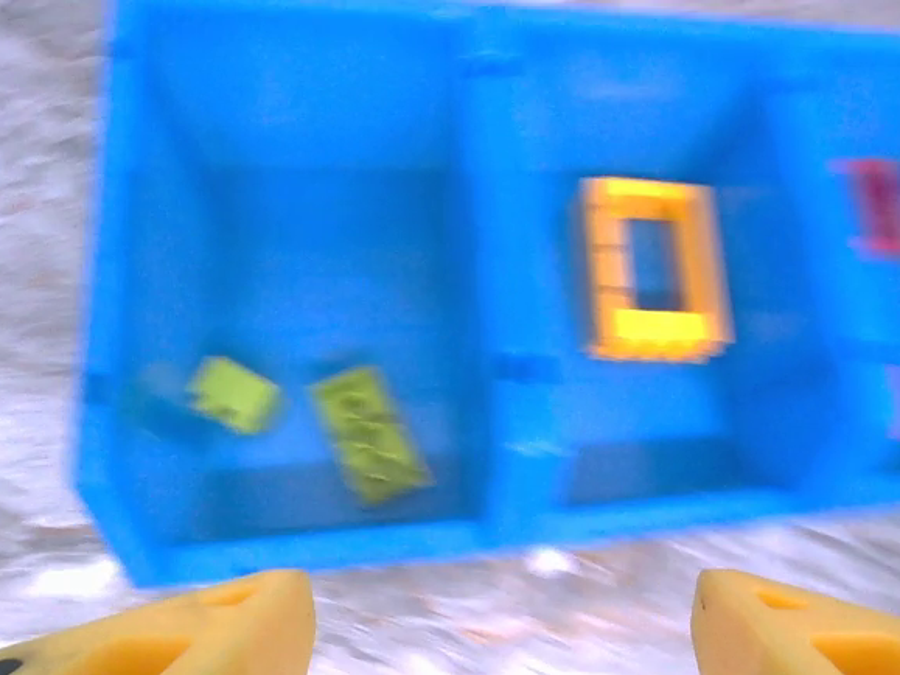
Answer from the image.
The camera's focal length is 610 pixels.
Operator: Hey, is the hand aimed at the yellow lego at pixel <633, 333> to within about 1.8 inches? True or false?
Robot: false
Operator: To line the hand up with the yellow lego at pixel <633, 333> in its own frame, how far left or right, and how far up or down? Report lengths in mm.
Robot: 70 millimetres right and 48 millimetres down
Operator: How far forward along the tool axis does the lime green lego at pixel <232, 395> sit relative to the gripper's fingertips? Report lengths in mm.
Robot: 177 millimetres
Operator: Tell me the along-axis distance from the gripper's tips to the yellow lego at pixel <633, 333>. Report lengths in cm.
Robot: 23.4 centimetres
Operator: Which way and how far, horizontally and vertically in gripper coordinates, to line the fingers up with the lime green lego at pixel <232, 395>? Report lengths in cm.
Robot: 12.3 centimetres left and 5.7 centimetres down
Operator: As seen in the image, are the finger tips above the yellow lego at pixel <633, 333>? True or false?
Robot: false
